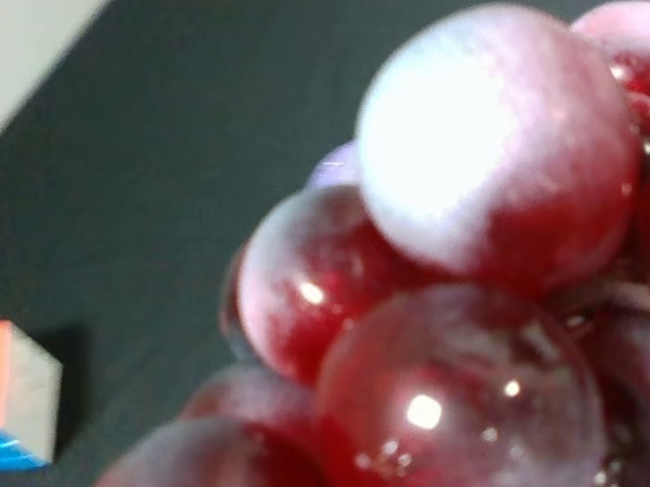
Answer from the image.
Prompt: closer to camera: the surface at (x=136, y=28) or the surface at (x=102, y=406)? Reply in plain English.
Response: The surface at (x=102, y=406) is the nearer one.

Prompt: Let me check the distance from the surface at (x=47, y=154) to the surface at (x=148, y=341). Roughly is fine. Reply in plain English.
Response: It comes to 0.15 m.

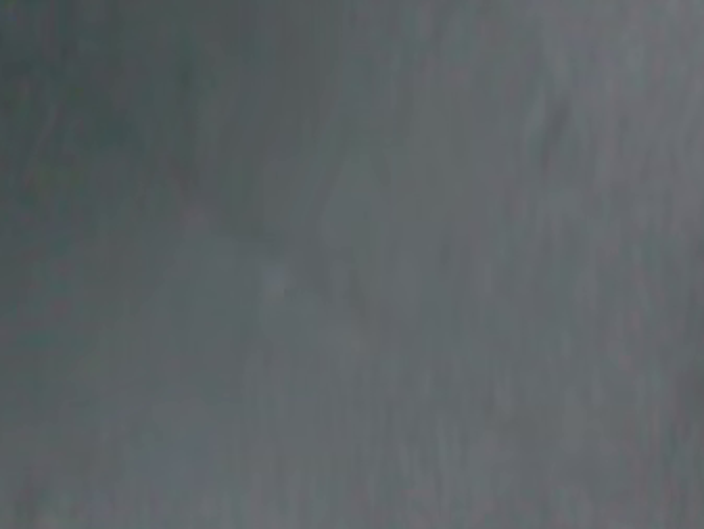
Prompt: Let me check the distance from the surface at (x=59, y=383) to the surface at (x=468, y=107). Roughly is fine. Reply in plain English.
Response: It comes to 0.16 m.

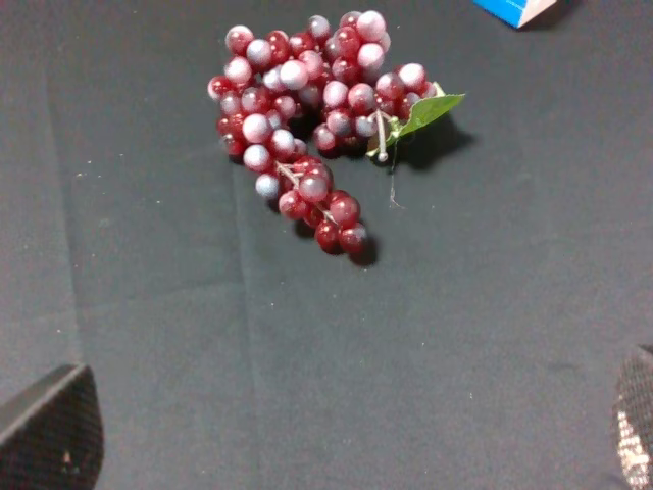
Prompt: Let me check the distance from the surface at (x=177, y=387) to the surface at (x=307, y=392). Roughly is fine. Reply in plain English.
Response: It comes to 0.07 m.

